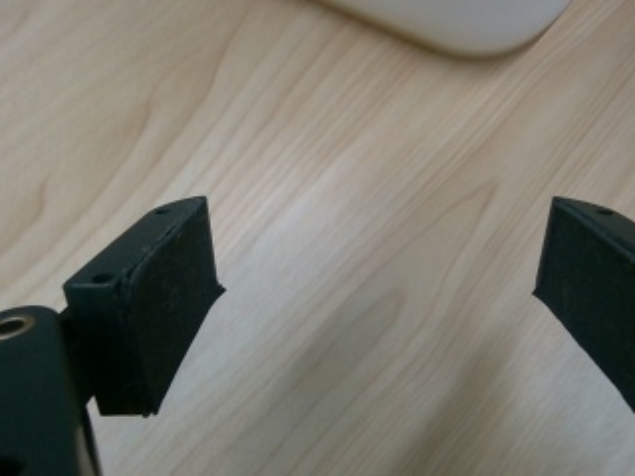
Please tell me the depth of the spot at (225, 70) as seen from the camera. 18.3 cm.
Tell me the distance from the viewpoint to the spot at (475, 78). 16.0 cm.
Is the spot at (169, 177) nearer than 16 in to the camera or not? Yep.
